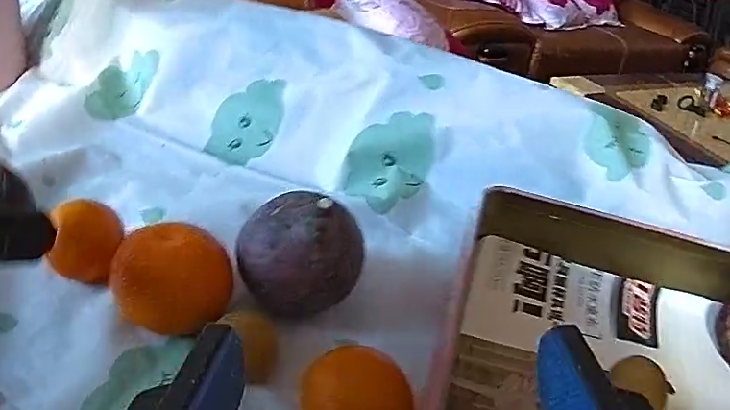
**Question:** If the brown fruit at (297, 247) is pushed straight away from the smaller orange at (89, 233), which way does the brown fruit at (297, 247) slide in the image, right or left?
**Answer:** right

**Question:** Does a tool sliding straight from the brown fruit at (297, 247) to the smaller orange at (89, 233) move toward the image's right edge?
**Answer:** no

